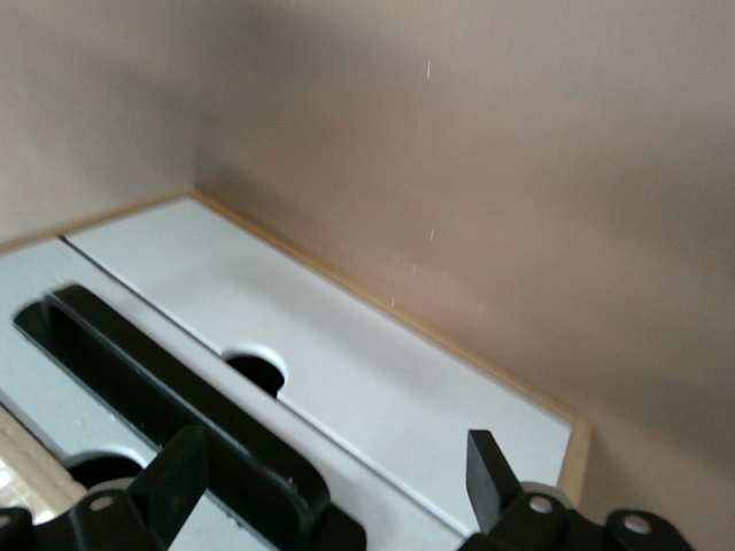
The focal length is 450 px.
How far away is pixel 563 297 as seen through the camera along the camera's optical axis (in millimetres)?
242

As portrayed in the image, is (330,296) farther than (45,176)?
No

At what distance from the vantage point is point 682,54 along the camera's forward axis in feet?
0.577

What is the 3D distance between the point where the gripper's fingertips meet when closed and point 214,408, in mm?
59

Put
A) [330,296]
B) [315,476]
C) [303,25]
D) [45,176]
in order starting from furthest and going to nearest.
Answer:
1. [45,176]
2. [330,296]
3. [303,25]
4. [315,476]

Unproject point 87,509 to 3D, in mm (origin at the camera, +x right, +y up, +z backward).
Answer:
(-65, -53, -101)

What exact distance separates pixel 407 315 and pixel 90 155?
1.158 ft

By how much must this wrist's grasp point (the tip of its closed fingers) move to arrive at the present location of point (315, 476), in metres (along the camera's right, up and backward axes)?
(-0.010, -0.017, -0.007)

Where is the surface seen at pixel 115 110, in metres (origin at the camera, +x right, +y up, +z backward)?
(-0.218, 0.143, -0.377)

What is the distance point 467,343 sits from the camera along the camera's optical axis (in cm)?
28.7

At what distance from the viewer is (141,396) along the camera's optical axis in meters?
0.205

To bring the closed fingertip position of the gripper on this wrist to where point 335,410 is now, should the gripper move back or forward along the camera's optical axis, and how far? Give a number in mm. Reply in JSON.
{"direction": "forward", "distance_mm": 66}

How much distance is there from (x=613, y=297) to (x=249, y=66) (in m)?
0.259

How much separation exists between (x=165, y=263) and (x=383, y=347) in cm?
15.1

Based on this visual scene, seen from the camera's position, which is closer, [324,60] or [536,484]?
[536,484]

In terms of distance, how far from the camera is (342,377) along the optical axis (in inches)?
9.80

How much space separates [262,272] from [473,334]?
0.147m

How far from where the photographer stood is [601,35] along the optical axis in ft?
0.612

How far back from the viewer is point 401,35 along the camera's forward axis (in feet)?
0.751

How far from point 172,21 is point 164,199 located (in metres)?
0.126

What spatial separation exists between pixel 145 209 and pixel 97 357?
148 millimetres

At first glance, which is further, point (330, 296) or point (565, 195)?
point (330, 296)

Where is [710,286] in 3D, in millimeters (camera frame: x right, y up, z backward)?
(158, -4, -204)

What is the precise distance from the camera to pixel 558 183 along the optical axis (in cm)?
21.9

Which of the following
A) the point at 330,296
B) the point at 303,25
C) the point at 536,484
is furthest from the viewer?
the point at 330,296

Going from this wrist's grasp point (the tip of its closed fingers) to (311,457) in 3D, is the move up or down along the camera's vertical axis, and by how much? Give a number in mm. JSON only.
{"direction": "down", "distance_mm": 24}

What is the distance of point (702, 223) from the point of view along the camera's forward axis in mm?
196
